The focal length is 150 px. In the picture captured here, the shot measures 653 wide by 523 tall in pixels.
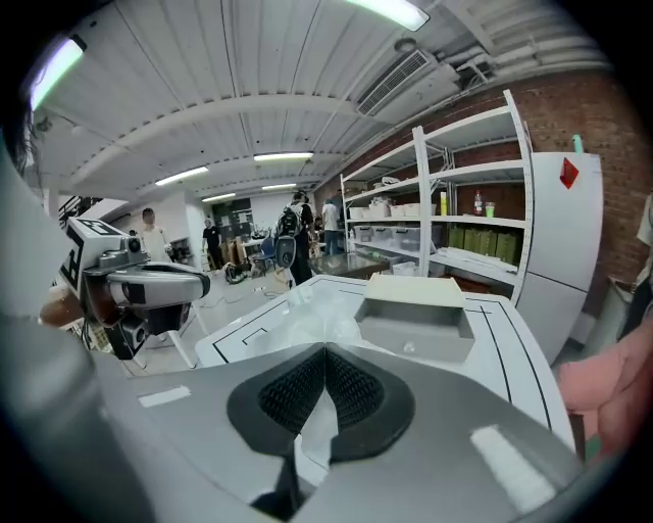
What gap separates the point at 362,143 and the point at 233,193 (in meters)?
4.63

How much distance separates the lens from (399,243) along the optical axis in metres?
1.96

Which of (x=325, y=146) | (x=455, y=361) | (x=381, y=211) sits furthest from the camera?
(x=325, y=146)

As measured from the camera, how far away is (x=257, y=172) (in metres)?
4.10

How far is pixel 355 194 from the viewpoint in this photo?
2.98 metres

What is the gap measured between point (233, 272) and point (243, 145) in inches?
107.53

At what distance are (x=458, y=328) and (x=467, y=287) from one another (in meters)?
1.69

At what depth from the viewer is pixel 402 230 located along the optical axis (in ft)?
5.94

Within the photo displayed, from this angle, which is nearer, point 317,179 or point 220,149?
point 220,149

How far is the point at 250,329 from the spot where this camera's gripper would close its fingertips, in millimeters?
386

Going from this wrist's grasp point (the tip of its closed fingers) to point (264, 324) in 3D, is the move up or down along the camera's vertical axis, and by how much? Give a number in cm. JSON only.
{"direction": "down", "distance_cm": 12.4}

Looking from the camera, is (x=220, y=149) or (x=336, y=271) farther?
(x=220, y=149)

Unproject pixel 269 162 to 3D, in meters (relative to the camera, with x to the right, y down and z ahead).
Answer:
(-1.528, -2.795, 3.644)

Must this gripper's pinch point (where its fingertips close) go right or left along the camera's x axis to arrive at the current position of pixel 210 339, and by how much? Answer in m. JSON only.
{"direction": "left", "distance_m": 0.319}

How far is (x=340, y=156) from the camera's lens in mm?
3827

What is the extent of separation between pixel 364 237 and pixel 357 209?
1.875ft

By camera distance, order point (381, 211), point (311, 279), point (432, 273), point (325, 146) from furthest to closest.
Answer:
point (325, 146) > point (381, 211) > point (432, 273) > point (311, 279)

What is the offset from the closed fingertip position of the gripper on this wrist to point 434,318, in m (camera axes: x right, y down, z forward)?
(0.279, 0.081, 0.223)

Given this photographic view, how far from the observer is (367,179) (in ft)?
10.06

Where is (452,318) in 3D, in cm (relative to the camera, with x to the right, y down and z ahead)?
(31.2, 13.1, 30.6)

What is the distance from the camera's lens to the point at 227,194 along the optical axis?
477.8cm

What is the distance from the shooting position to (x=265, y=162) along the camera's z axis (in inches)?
141.27

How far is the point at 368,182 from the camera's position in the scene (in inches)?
125.80

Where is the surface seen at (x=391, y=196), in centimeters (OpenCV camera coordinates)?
(119.8, -124.7, 255.9)

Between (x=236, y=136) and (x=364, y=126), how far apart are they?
8.198 feet

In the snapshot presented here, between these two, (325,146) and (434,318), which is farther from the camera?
(325,146)

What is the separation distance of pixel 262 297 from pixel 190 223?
4058mm
